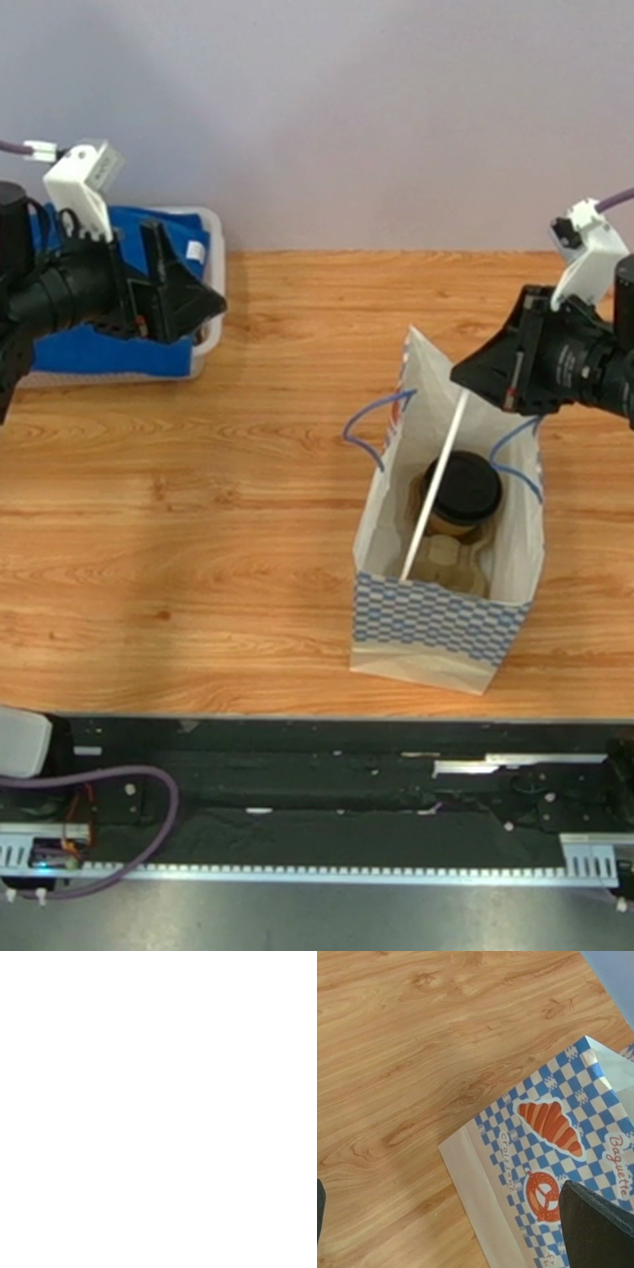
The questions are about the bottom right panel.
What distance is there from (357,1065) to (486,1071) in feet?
0.636

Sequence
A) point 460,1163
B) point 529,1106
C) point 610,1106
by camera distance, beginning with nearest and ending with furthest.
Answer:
point 610,1106
point 529,1106
point 460,1163

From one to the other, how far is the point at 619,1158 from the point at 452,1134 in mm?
226

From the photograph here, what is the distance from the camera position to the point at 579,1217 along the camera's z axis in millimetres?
127

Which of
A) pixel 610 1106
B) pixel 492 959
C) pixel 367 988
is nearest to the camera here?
pixel 610 1106

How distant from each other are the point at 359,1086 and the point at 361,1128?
0.057 meters

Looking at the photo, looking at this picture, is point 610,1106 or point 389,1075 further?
point 389,1075

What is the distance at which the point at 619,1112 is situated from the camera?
327 millimetres

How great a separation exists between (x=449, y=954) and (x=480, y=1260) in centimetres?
47.4

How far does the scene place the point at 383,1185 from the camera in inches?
19.60

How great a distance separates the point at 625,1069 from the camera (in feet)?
1.133

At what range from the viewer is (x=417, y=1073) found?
0.579m

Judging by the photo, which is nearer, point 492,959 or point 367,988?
point 367,988

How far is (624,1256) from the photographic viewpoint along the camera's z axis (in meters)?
0.097

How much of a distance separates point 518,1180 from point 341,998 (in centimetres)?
34.8

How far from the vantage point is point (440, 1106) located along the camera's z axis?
1.893 feet

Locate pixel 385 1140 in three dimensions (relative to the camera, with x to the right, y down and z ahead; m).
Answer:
(-0.114, 0.040, 0.521)

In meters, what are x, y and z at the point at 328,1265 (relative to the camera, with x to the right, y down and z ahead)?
(-0.161, 0.170, 0.436)

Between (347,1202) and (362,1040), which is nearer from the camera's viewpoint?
(347,1202)

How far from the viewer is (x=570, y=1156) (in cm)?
37.5

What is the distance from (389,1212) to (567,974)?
22.00 inches

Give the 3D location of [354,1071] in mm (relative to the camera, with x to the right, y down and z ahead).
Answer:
(-157, -49, 537)

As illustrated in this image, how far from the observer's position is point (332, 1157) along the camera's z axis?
0.482 metres
